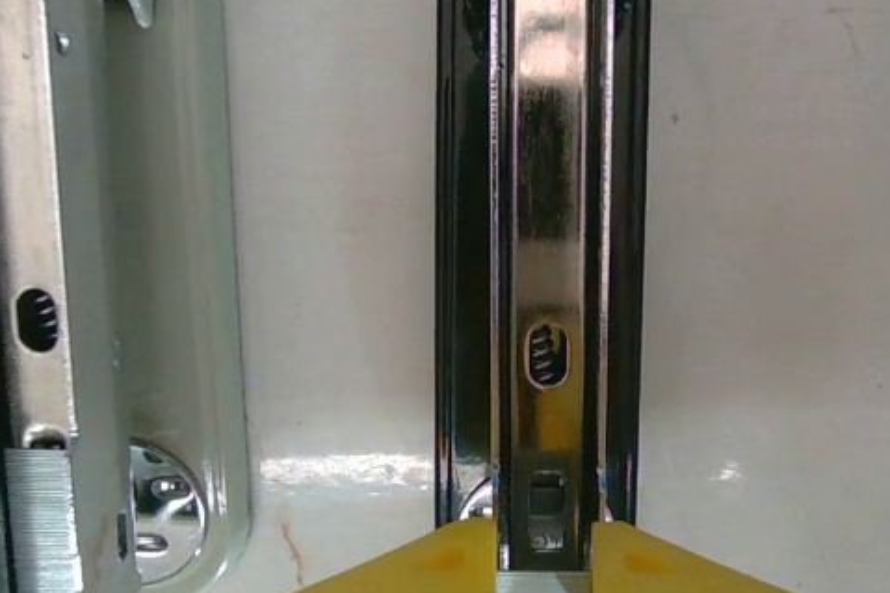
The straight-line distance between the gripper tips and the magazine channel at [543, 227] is 4 centimeters.
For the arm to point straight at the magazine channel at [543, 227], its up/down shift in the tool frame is 4 centimeters up.
